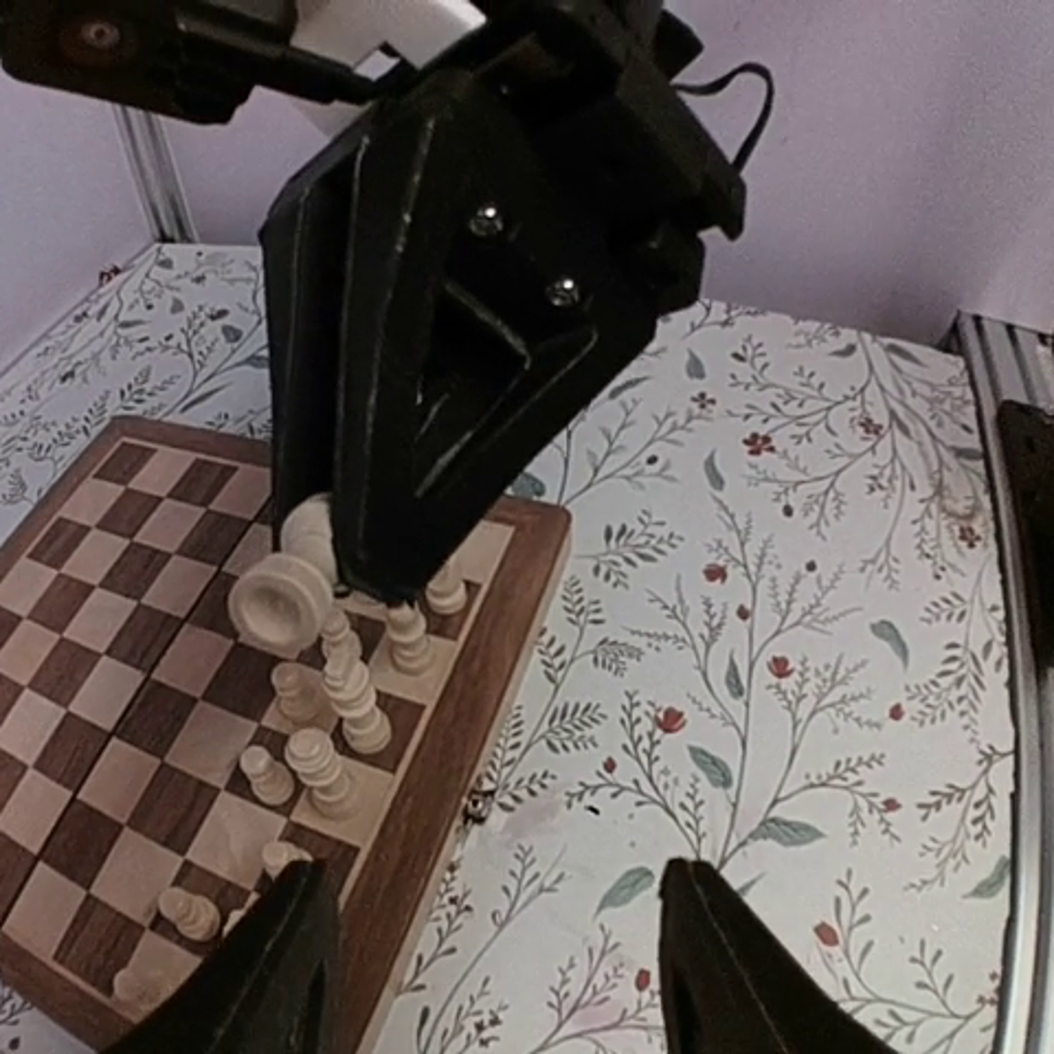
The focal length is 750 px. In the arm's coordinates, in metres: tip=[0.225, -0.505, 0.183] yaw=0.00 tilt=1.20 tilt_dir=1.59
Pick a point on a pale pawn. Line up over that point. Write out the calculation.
Pale pawn: pixel (310, 756)
Spot straight below the gripper: (523, 1012)
Gap right in the picture ~ -0.062 m
Gap up in the picture ~ 0.068 m
Picture right, in the arm's axes = (cos(yaw), sin(yaw)) = (cos(0.00), sin(0.00)) = (1.000, 0.000)
Picture up, in the arm's axes = (-sin(yaw), cos(yaw)) = (0.000, 1.000)
Move = gap right * picture right + gap up * picture up = -0.062 * (1.000, 0.000) + 0.068 * (0.000, 1.000) = (-0.062, 0.068) m
New position = tip + move = (0.225, -0.505) + (-0.062, 0.068) = (0.163, -0.437) m
Distance to move = sqrt((-0.062)**2 + 0.068**2) = 0.092 m
Lined up to begin with (within 0.02 m)? 0.092 >= 0.02, so no
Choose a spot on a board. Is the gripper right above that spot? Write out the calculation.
Board: pixel (47, 778)
Spot straight below the gripper: (523, 1012)
Gap right in the picture ~ -0.193 m
Gap up in the picture ~ 0.071 m
Picture right, in the arm's axes = (cos(yaw), sin(yaw)) = (cos(0.00), sin(0.00)) = (1.000, 0.000)
Picture up, in the arm's axes = (-sin(yaw), cos(yaw)) = (0.000, 1.000)
Move = gap right * picture right + gap up * picture up = -0.193 * (1.000, 0.000) + 0.071 * (0.000, 1.000) = (-0.193, 0.071) m
New position = tip + move = (0.225, -0.505) + (-0.193, 0.071) = (0.032, -0.434) m
Distance to move = sqrt((-0.193)**2 + 0.071**2) = 0.206 m
Lined up (within 0.02 m)? 0.206 >= 0.02, so no
